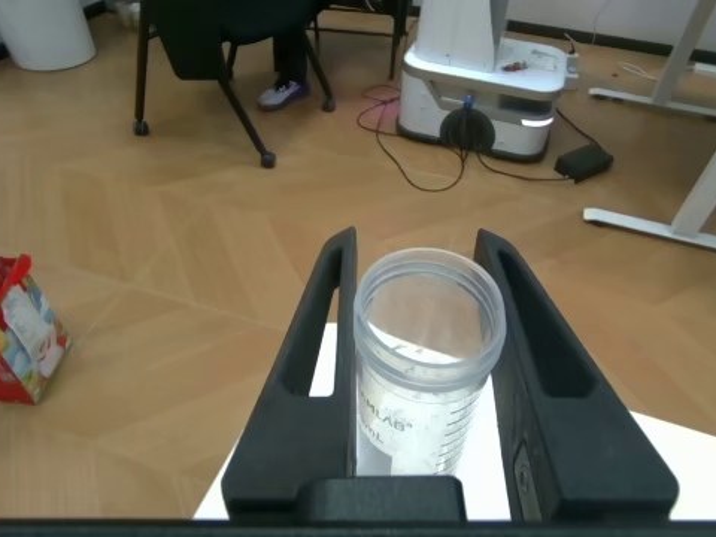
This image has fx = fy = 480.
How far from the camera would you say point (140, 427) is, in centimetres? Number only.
103.5
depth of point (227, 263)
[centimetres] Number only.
138.3
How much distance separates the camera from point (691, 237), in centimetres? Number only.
144.9
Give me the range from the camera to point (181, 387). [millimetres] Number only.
1104
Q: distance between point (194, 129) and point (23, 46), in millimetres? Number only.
959
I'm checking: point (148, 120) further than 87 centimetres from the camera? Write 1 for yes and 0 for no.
1
